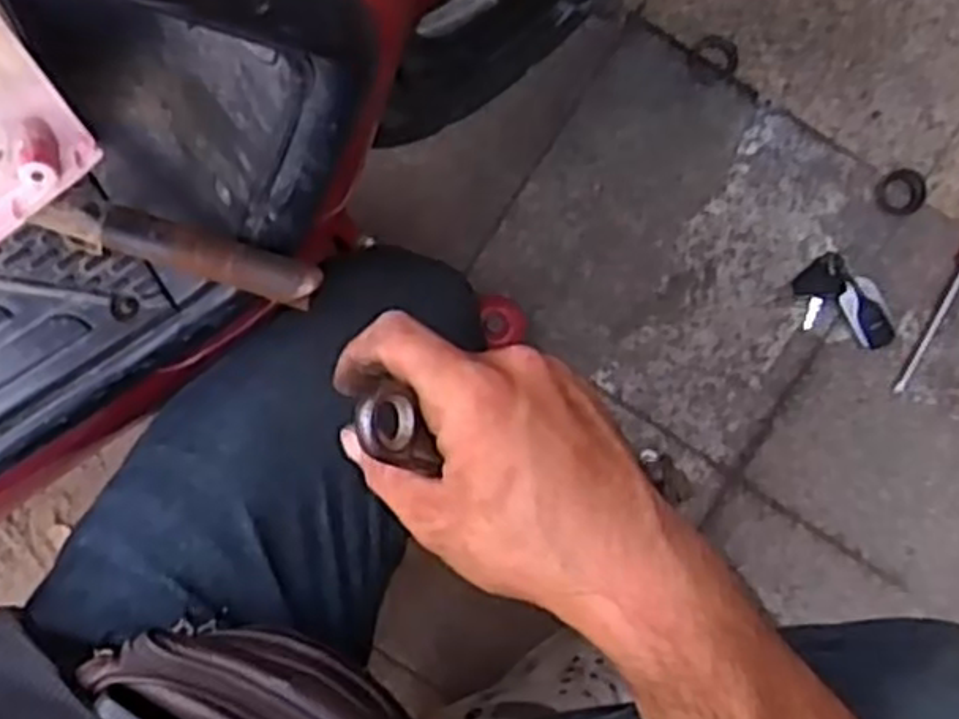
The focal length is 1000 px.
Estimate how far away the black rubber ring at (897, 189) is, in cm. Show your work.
Opposite edges: (874, 191), (927, 191)
Real size ≈ 4.7 cm
Apparent size = 927 − 874 = 53 px
Depth = focal length × real size / apparent size = 1000 × 4.7 / 53 = 88.7 cm
